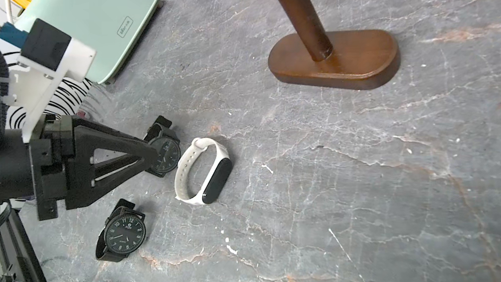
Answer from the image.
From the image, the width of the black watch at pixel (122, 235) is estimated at 4.1 centimetres.
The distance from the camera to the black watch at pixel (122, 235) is 28.9 centimetres.
